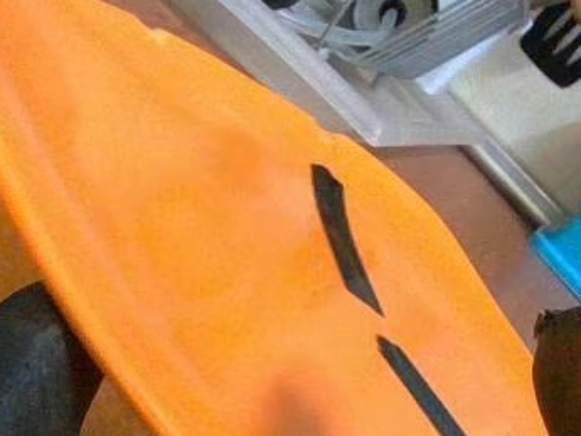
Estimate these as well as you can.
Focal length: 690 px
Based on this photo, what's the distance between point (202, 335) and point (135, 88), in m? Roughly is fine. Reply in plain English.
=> Point (135, 88) lies at a distance from point (202, 335) of about 0.06 m.
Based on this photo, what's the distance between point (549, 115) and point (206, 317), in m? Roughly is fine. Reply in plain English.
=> Point (206, 317) lies at a distance from point (549, 115) of about 0.68 m.
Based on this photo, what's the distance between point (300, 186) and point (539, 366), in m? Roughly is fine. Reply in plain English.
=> Point (539, 366) lies at a distance from point (300, 186) of about 0.11 m.
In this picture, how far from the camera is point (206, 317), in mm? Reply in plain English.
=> The z-distance from the camera to point (206, 317) is 114 mm.
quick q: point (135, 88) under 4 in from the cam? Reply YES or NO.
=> NO
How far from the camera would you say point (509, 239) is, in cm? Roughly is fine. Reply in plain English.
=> Relative to the camera, point (509, 239) sits at a depth of 54 cm.
